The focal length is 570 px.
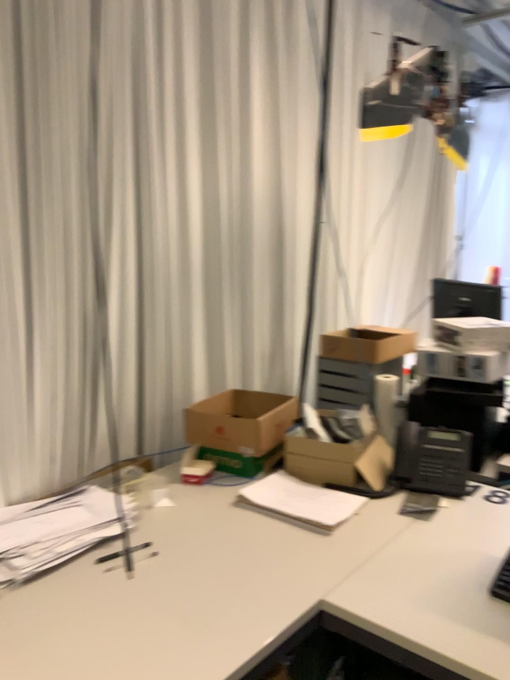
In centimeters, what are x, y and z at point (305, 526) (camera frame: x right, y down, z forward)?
(13, 49, 149)

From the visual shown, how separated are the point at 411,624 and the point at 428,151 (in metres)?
3.38

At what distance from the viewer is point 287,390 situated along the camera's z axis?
2.75 meters

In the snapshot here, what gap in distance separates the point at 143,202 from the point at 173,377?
651 millimetres

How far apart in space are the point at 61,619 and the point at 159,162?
1.45 m

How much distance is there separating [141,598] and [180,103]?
162 cm

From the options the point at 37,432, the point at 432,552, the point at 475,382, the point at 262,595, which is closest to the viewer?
the point at 262,595

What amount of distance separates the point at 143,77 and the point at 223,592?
62.7 inches

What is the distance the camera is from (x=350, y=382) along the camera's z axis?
7.76 feet

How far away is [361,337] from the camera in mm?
2367

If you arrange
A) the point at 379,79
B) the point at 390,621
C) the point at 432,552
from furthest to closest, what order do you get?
1. the point at 379,79
2. the point at 432,552
3. the point at 390,621

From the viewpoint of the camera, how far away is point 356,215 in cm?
325

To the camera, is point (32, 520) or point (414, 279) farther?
point (414, 279)

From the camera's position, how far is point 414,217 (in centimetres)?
389

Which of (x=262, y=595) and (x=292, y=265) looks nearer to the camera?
(x=262, y=595)

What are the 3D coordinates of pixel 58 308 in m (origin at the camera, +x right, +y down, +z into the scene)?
(-0.60, -0.09, 1.74)

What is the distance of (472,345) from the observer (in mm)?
1997

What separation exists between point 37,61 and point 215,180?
78 cm

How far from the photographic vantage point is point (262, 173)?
2445 mm

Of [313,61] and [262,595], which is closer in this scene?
[262,595]

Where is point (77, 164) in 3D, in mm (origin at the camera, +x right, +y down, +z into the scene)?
(-535, -518, 1709)

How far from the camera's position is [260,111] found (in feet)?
7.86

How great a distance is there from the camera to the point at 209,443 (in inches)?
72.6
